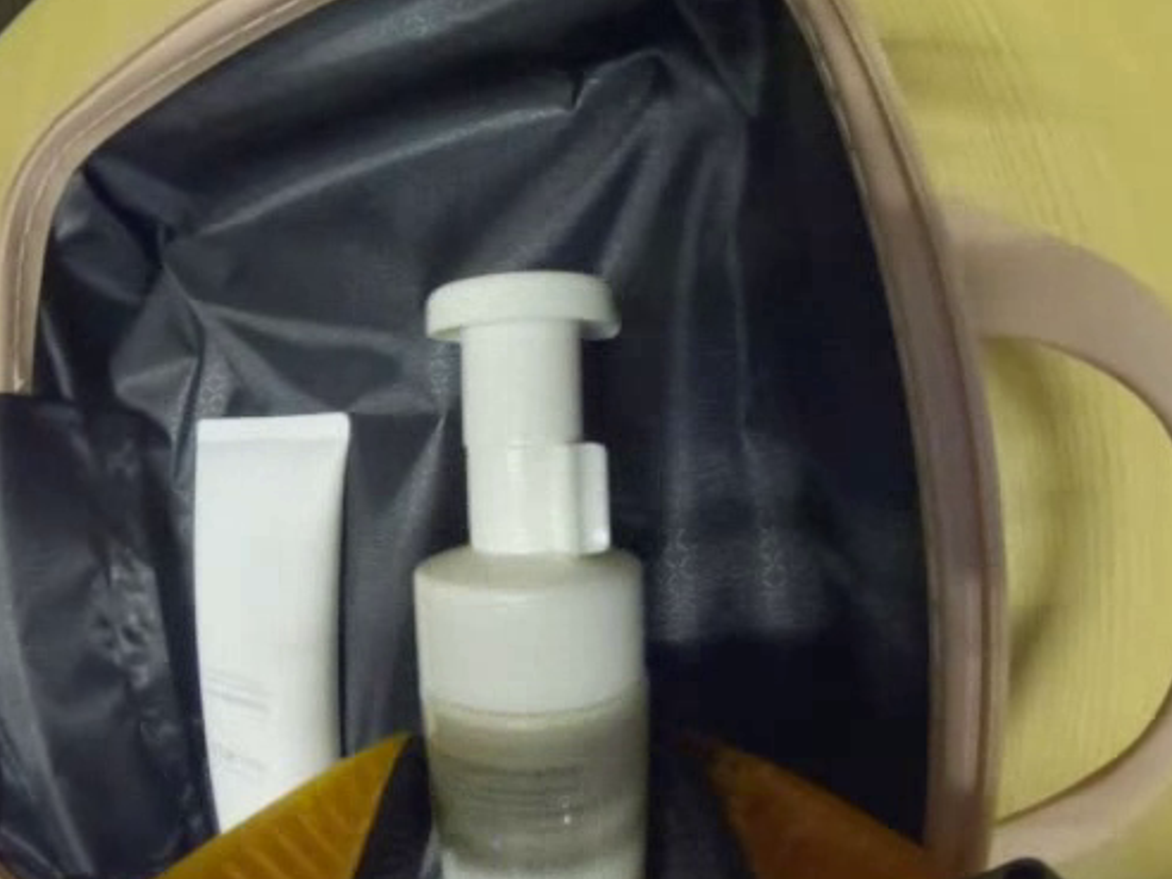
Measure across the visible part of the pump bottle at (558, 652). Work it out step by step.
Actual size ~ 3.4 cm
Opposite edges: (419, 660), (645, 648)
Apparent size = sqrt((645 - 419)**2 + (660 - 648)**2) = 226 px
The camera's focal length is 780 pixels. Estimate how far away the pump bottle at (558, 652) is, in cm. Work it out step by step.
Depth = focal length * actual size / apparent size = 780 * 3.4 / 226 = 11.7 cm
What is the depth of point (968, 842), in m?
0.090
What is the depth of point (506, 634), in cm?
10.6
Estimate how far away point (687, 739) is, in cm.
12.5
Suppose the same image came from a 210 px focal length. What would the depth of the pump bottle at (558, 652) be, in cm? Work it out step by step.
Depth = focal length * actual size / apparent size = 210 * 3.4 / 226 = 3.2 cm
